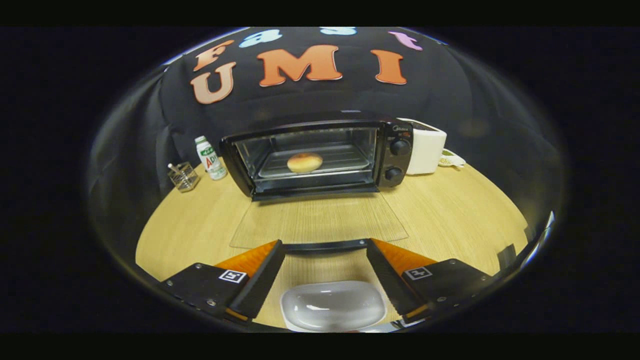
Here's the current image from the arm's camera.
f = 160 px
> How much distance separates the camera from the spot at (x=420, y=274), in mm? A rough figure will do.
71
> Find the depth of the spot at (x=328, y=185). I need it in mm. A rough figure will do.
338
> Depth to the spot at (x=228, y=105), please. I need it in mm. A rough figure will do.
685
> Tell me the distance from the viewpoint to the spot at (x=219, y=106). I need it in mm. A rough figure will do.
680
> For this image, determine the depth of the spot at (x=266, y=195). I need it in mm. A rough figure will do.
333
